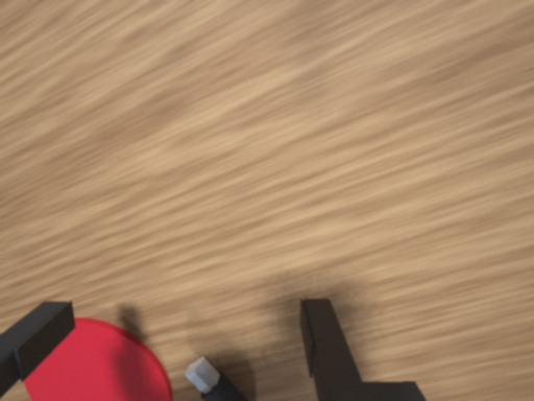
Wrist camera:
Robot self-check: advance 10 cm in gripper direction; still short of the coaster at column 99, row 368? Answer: No
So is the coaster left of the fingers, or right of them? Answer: left
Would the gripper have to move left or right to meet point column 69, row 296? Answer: left
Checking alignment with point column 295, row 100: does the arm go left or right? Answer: right
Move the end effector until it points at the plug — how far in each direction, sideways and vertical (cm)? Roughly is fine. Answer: right: 0, down: 6
